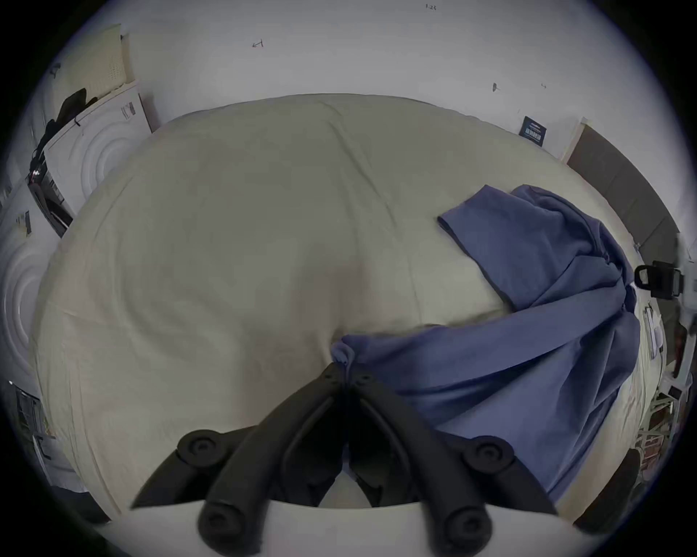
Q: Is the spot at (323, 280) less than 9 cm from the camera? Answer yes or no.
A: No.
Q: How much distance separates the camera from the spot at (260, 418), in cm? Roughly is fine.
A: ~9 cm.
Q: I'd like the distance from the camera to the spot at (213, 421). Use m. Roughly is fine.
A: ~0.08 m.
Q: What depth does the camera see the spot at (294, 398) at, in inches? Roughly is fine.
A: ~3 in.
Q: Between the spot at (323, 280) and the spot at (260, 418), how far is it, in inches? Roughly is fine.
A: ~3 in.
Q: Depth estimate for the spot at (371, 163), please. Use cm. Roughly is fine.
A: ~20 cm.
